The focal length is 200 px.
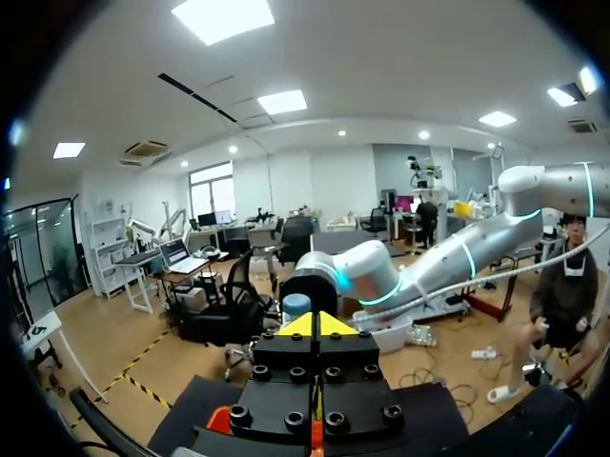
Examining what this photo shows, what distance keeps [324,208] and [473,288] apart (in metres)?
3.668

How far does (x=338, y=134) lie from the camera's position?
3.791m

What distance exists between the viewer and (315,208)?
16.054 ft

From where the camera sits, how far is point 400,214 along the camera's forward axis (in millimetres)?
4201

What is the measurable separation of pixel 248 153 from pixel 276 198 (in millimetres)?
1353

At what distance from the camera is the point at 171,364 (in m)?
1.189

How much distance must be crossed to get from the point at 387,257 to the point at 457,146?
5.940 m

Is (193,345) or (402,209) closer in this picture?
(193,345)

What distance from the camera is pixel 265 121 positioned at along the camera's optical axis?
293.9 cm

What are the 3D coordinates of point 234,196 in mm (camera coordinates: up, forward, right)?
(1102, 4978, -2125)

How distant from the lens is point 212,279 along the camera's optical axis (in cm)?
210.0

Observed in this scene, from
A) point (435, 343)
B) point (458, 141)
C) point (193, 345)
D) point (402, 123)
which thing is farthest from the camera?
point (458, 141)

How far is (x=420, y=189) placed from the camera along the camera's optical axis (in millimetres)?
1713

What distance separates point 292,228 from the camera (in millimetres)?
3006

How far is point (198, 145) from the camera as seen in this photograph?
10.402ft

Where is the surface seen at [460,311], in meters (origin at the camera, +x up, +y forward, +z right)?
(-0.792, 1.658, 1.561)

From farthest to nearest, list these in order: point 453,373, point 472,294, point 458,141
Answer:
point 458,141 > point 472,294 > point 453,373

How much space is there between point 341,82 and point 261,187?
3467 mm

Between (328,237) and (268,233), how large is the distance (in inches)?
63.42

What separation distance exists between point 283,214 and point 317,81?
340.1cm

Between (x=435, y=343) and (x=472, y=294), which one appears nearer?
(x=435, y=343)

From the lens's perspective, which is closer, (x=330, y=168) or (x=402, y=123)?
(x=402, y=123)

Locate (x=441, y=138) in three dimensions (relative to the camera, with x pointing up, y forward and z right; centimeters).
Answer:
(237.9, 370.3, 300.6)
